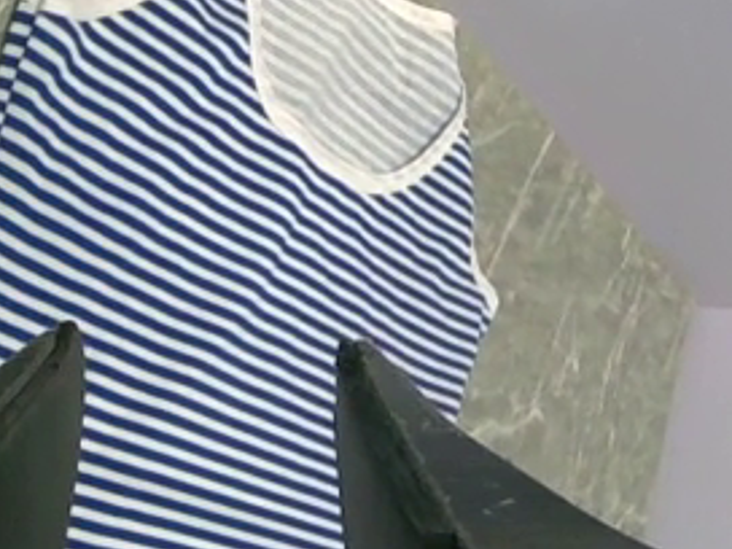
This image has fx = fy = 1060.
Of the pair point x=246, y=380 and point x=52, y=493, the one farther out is point x=246, y=380.
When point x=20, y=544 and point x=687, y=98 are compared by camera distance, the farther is point x=687, y=98.
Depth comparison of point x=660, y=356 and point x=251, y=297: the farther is point x=660, y=356.
